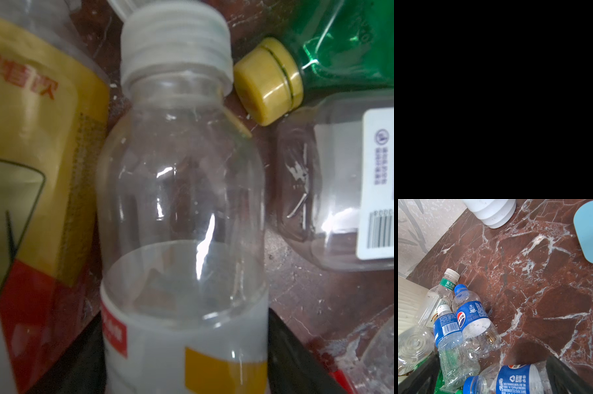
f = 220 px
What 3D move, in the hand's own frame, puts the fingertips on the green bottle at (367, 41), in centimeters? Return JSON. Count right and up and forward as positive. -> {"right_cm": 7.5, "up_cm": 10.0, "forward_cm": 4.4}
